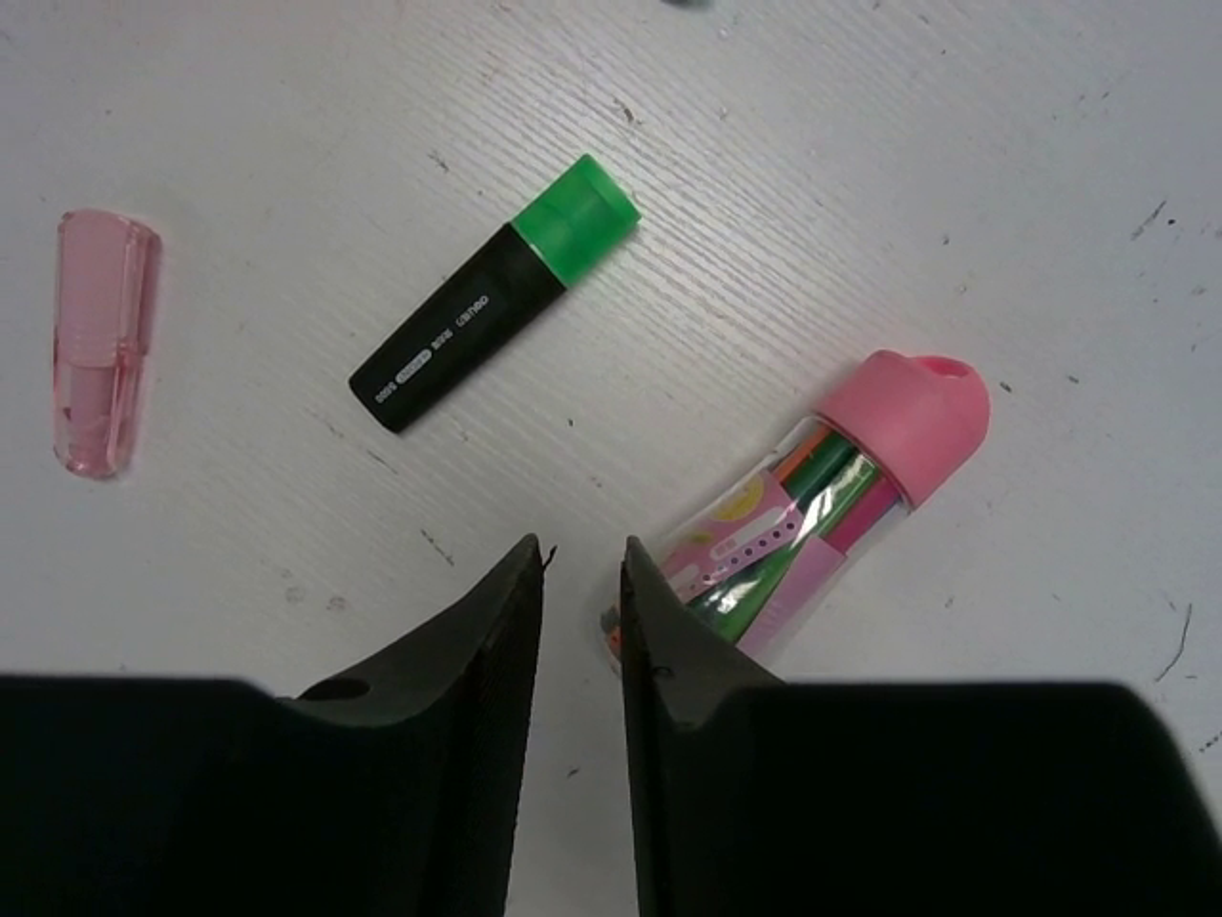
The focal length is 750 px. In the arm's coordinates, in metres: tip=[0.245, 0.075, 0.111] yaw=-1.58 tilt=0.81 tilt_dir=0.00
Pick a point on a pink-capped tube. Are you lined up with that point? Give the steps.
Pink-capped tube: pixel (841, 478)
Spot straight below the gripper: (597, 495)
Gap right in the image ≈ 0.070 m
Gap up in the image ≈ 0.009 m
Image right, in the arm's axes = (cos(yaw), sin(yaw)) = (cos(-1.58), sin(-1.58)) = (-0.009, -1.000)
Image up, in the arm's axes = (-sin(yaw), cos(yaw)) = (1.000, -0.009)
Move = gap right · image right + gap up · image up = 0.070 · (-0.009, -1.000) + 0.009 · (1.000, -0.009) = (0.008, -0.070) m
Target = tip + move = (0.245, 0.075) + (0.008, -0.070) = (0.253, 0.005) m
Distance to move = √(0.008² + (-0.070)²) = 0.070 m
Lined up (within 0.02 m)? 0.070 ≥ 0.02, so no
